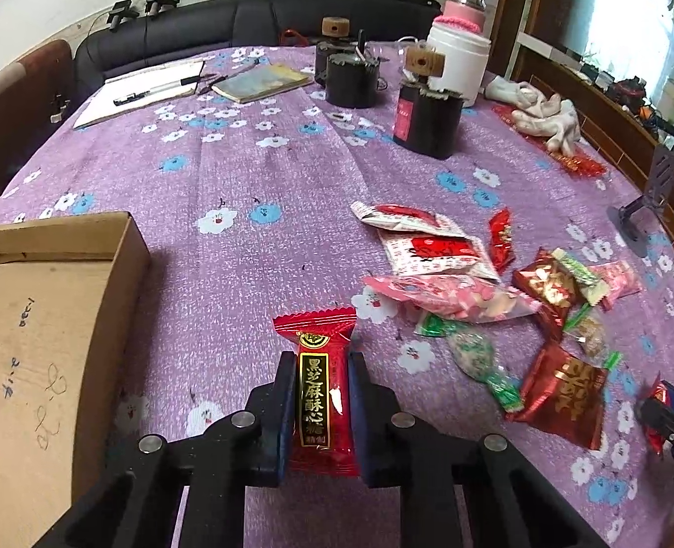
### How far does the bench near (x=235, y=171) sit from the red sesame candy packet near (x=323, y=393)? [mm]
Around 177 mm.

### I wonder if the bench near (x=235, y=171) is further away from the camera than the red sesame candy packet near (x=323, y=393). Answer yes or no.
Yes.

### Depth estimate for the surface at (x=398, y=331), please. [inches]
Around 6.1 in.

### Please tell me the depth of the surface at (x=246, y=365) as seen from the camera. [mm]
Around 134 mm.

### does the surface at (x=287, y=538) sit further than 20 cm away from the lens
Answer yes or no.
No.

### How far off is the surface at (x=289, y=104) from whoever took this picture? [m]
Around 0.297 m.

